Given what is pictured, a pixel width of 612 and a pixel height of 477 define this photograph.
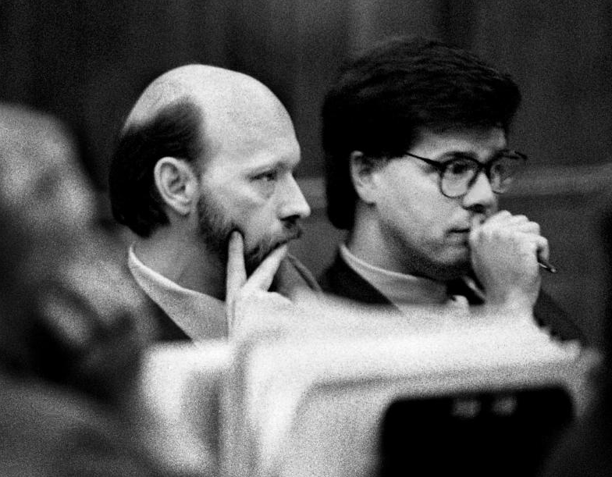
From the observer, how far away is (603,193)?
5971 millimetres

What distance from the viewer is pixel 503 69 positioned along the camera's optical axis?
19.8ft

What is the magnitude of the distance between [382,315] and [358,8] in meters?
0.71

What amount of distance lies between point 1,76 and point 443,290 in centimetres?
123

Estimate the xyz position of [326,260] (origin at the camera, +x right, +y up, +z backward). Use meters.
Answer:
(0.05, -0.05, -5.87)

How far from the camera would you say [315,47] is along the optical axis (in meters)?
5.80

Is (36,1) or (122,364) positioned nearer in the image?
(122,364)

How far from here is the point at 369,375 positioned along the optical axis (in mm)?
5347

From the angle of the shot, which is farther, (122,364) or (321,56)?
(321,56)

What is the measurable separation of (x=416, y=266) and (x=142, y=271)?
72 centimetres

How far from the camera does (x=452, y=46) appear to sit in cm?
594

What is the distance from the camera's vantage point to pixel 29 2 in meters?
5.47

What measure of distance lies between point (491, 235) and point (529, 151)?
219 millimetres

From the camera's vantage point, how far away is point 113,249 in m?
5.52

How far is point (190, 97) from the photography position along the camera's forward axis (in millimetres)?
5743

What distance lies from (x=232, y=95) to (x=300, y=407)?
0.85 metres

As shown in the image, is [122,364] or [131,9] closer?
[122,364]

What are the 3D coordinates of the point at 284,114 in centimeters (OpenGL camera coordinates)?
(-5, 28, -580)

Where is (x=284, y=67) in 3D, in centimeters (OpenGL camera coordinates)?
(-5, 38, -575)

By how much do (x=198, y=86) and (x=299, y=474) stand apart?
3.16 ft

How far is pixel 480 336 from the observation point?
594cm
